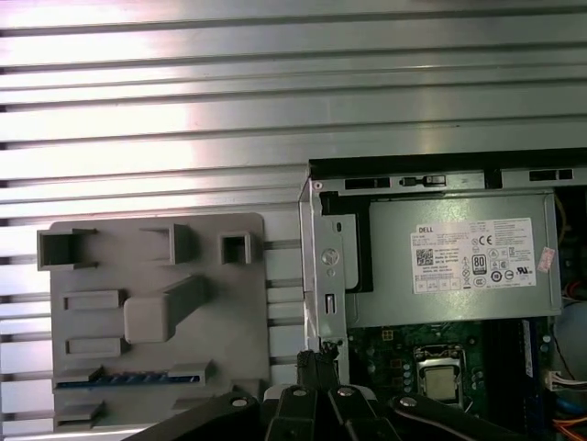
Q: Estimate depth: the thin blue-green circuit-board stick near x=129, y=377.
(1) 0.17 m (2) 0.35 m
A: (2)
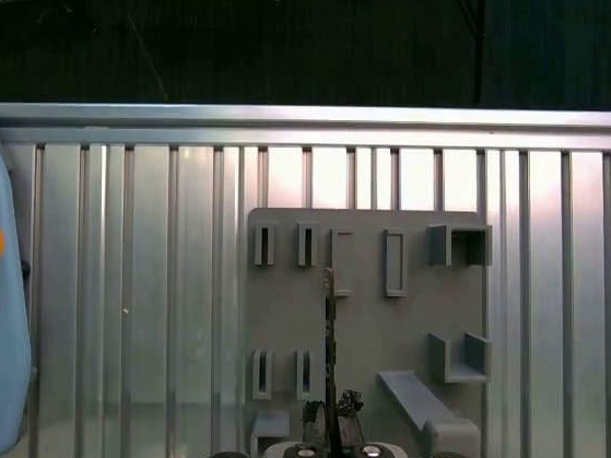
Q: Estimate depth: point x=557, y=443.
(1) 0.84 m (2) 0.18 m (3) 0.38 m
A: (3)
